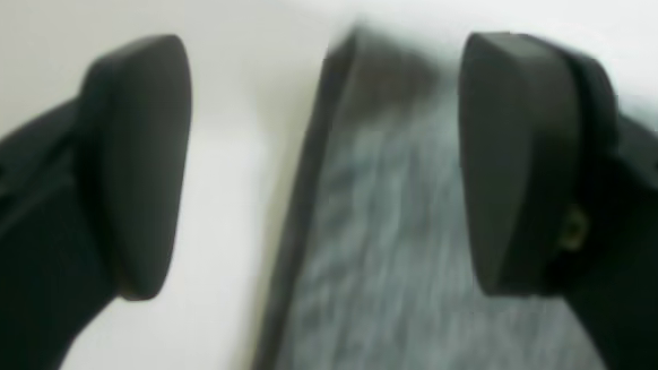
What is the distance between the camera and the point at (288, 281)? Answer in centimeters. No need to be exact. 15
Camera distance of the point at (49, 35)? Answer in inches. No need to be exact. 6
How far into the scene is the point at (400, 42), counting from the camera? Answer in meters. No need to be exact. 0.15
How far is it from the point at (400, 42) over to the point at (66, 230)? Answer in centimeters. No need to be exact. 10
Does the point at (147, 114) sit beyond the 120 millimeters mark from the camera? no
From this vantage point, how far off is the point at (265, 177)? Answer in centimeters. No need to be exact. 15
